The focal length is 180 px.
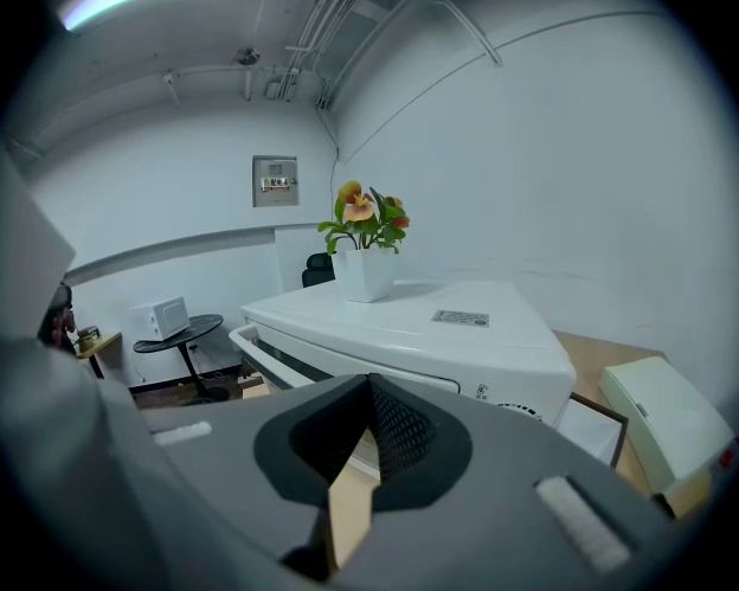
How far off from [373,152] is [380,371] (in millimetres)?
1642

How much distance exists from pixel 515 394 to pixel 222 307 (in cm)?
207.0

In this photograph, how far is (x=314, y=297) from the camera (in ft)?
0.968

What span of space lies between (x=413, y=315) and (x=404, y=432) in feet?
0.383

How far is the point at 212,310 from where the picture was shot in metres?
1.427

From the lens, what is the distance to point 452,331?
13.1 cm

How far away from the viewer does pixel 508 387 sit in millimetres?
83

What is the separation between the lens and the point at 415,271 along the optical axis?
1183mm

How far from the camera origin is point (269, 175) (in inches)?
55.80

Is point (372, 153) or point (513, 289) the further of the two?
point (372, 153)

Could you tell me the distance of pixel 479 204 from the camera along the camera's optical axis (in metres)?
0.715

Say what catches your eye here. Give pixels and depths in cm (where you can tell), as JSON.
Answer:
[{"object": "white bar handle", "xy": [255, 348]}, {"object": "control panel", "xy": [513, 400], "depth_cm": 8.2}]

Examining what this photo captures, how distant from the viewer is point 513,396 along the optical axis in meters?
0.082

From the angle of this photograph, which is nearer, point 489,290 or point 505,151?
point 489,290

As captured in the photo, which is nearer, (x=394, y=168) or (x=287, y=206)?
(x=394, y=168)

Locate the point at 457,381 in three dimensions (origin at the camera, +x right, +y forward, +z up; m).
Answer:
(0.055, 0.101, -0.055)

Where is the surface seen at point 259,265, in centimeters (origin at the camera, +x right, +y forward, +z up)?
(-109.1, 161.2, 28.8)

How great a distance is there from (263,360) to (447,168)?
3.624 ft
